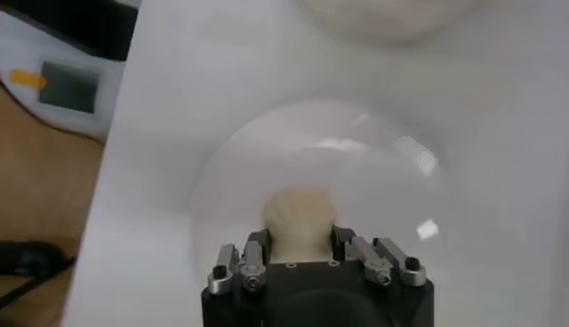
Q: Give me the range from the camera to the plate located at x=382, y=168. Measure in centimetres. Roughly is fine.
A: It's roughly 37cm from the lens.
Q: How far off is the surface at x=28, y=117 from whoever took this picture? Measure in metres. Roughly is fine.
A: Its depth is about 1.02m.
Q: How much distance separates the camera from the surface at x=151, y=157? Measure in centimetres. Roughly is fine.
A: The camera is 35cm from the surface at x=151, y=157.
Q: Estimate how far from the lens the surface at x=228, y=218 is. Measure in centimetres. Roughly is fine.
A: 35cm.
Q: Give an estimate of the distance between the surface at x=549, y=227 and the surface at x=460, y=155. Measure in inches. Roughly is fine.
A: roughly 6in
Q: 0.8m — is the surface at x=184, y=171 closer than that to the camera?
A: yes
